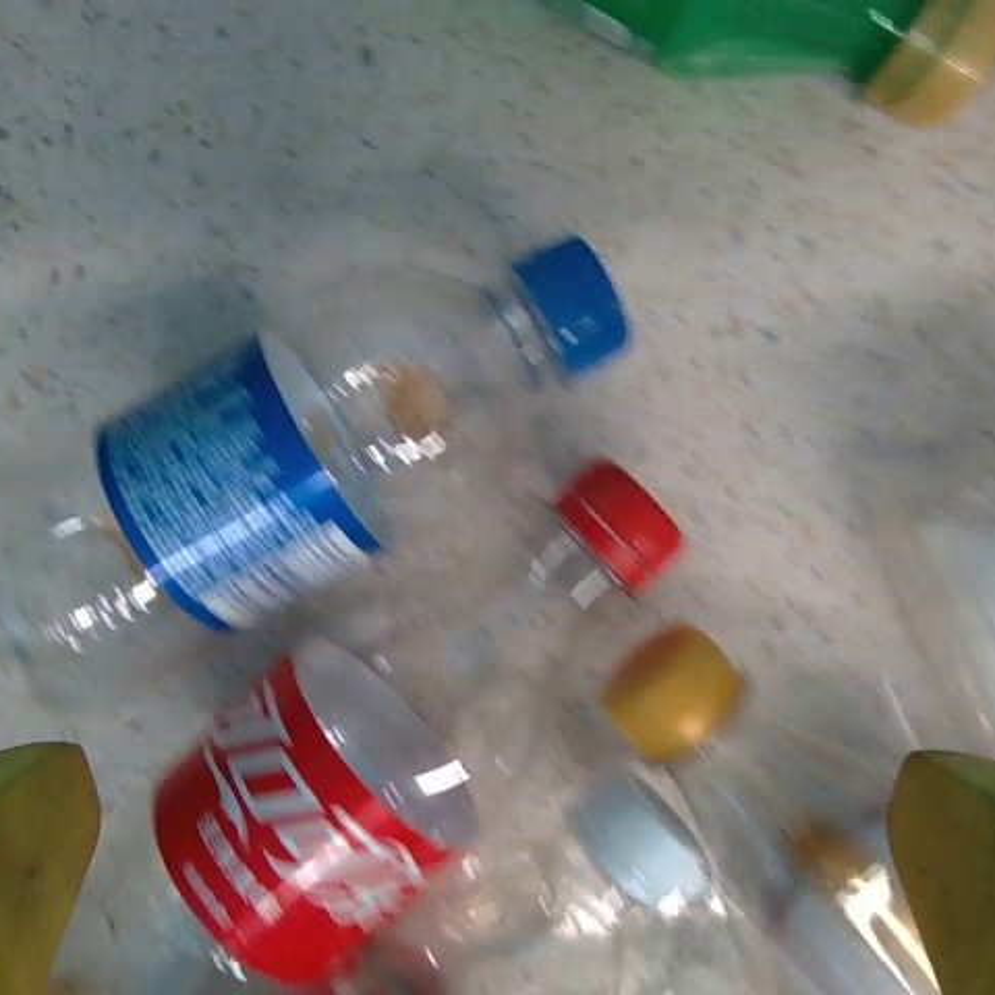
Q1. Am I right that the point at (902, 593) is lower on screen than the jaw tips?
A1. No.

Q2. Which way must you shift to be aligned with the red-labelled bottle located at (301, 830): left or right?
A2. Left.

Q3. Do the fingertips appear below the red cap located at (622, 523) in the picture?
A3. Yes.

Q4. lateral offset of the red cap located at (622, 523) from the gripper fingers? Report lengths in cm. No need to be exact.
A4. 3 cm right, approximately.

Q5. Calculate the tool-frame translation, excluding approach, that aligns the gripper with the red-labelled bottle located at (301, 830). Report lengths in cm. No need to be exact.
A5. Shift 4 cm left and 6 cm down.

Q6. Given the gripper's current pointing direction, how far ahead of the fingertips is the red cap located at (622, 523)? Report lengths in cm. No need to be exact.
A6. Something like 9 cm.

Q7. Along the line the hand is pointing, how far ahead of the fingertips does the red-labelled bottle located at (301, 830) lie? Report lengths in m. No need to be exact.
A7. Something like 0.05 m.

